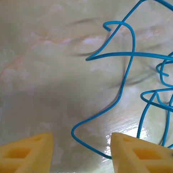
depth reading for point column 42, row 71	4 inches
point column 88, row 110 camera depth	4 inches
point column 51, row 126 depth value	4 inches
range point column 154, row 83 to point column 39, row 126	4 inches
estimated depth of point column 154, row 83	5 inches
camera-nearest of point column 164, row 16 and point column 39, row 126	Point column 39, row 126
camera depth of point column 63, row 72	4 inches
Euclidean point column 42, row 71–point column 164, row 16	5 inches
